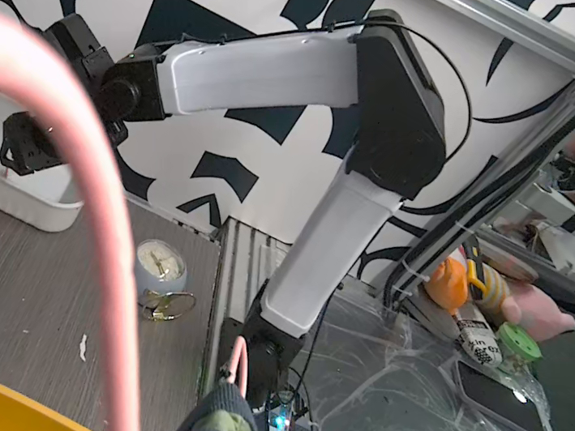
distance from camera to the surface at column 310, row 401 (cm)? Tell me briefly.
Around 77.1 cm.
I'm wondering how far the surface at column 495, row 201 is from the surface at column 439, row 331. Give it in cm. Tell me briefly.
They're about 25.2 cm apart.
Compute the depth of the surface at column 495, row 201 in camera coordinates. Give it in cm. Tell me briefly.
That's 88.7 cm.
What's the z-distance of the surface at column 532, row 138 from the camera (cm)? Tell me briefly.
Maybe 85.3 cm.
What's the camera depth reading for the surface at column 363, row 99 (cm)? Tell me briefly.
Estimated at 47.5 cm.
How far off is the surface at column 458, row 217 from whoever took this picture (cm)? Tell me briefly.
I'd estimate 92.4 cm.
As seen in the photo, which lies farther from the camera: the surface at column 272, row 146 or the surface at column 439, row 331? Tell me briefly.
It's the surface at column 439, row 331.
